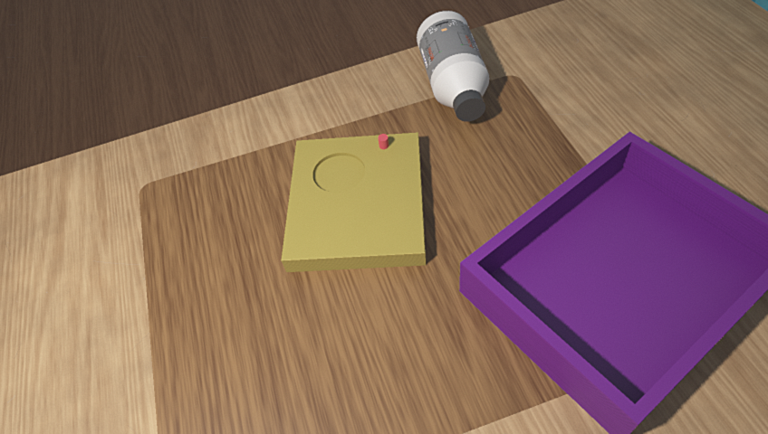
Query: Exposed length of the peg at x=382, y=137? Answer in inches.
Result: 0.5
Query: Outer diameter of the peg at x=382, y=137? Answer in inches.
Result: 0.4
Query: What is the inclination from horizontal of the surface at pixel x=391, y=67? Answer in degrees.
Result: 0
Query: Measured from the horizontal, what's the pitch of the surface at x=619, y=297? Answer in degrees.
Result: 0
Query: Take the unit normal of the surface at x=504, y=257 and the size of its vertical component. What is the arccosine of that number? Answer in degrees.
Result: 89
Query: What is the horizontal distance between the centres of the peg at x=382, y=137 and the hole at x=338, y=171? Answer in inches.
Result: 2.1
